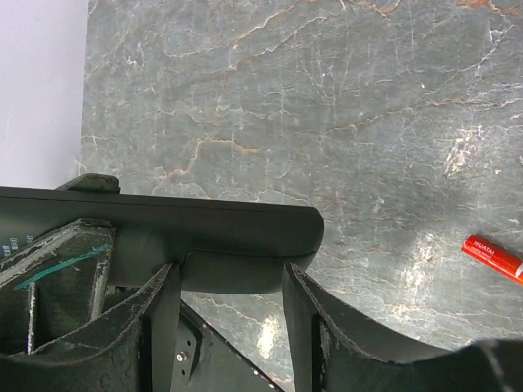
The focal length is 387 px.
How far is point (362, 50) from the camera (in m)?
0.241
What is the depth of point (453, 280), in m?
0.217
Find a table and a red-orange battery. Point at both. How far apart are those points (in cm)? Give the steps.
Table: pixel (337, 96), depth ≈ 25.7 cm
Red-orange battery: pixel (507, 267), depth ≈ 19.0 cm
Offset across the image ≈ 12.6 cm
Depth offset = 25.7 − 19.0 = 6.7 cm
Distance = √(offset across the image² + depth offset²) = √(12.6² + 6.7²) = 14.3 cm
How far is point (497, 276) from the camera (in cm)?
20.1
